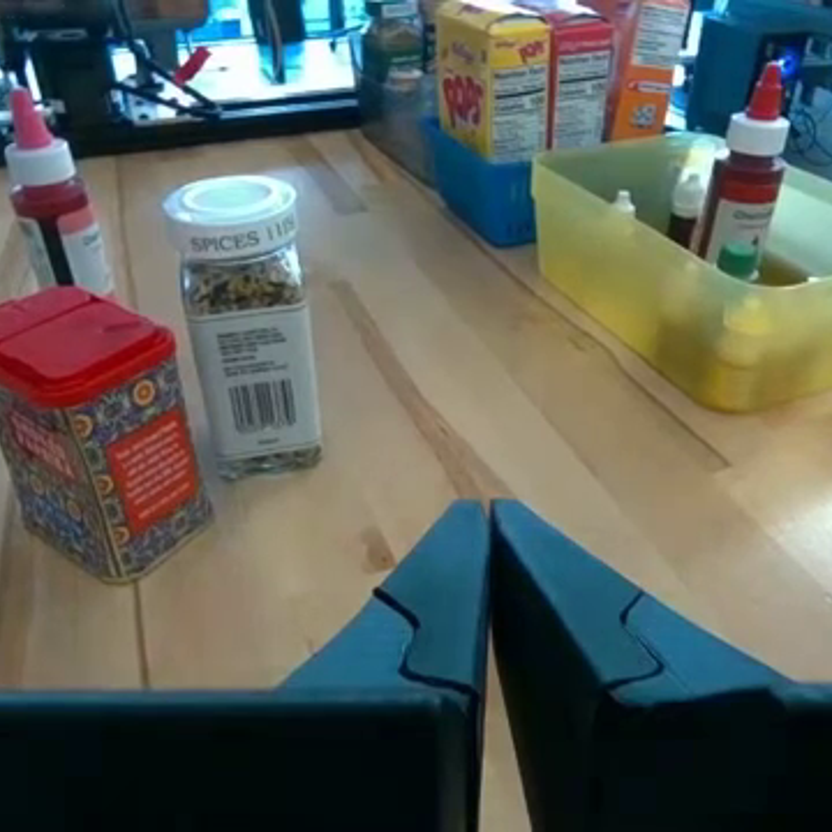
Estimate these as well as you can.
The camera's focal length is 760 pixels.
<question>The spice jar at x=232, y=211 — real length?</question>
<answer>~11.1 cm.</answer>
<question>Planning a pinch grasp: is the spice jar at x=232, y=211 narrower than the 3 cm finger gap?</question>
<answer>Nope.</answer>
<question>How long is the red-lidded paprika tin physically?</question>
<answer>~10.0 cm.</answer>
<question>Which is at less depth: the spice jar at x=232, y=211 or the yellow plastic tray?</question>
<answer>The spice jar.</answer>
